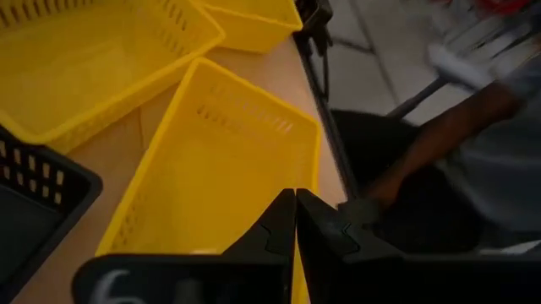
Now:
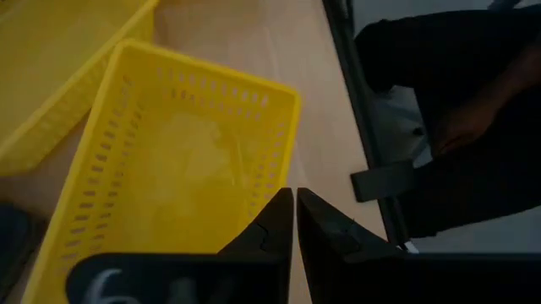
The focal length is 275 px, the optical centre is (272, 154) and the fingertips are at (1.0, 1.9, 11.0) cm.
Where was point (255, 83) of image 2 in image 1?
[289, 109]
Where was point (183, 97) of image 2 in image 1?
[219, 119]
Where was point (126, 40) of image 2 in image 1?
[202, 59]
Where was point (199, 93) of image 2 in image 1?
[237, 115]
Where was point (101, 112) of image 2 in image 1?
[173, 116]
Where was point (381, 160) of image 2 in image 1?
[357, 195]
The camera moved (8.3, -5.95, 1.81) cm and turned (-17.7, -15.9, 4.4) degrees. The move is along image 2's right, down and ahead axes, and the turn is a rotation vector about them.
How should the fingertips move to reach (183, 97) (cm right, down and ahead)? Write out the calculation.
Same point in image 1: (219, 119)
Lens distortion: small
Without the rotation = (219, 119) rotated by (17.7, 15.9, -4.4) degrees = (289, 29)
Parallax in x = 289 − 183 = 106 px
Pixels from centre = 289 − 272 = 17 px
Depth = (focal length × move right − pixels from centre × move ahead) / parallax = (275 × 8.3 − 17 × 1.81) / 106 = (2282.5 − 30.77) / 106 = 2251.73 / 106 = 21.2 cm
Right of the camera = (x − centre x) × depth / focal length = (183 − 272) × 21.2 / 275 = -6.9 cm
Down from the camera = (y − centre y) × depth / focal length = (97 − 154) × 21.2 / 275 = -4.4 cm
Offset = (right, down, depth) − fingertips = (-6.9, -4.4, 21.2) − (1.0, 1.9, 11.0) = (-7.9, -6.3, 10.2) cm
Between the fingers? no
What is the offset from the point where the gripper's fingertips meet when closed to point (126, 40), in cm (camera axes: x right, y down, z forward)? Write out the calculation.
Same point in image 1: (202, 59)
Lens distortion: small
Without the rotation = (202, 59) rotated by (17.7, 15.9, -4.4) degrees = (264, -41)
Parallax in x = 264 − 126 = 138 px
Pixels from centre = 264 − 272 = -8 px
Depth = (focal length × move right − pixels from centre × move ahead) / parallax = (275 × 8.3 − (-8) × 1.81) / 138 = (2282.5 − (-14.48)) / 138 = 2296.98 / 138 = 16.6 cm
Right of the camera = (x − centre x) × depth / focal length = (126 − 272) × 16.6 / 275 = -8.8 cm
Down from the camera = (y − centre y) × depth / focal length = (40 − 154) × 16.6 / 275 = -6.9 cm
Offset = (right, down, depth) − fingertips = (-8.8, -6.9, 16.6) − (1.0, 1.9, 11.0) = (-9.8, -8.8, 5.6) cm
Between the fingers? no
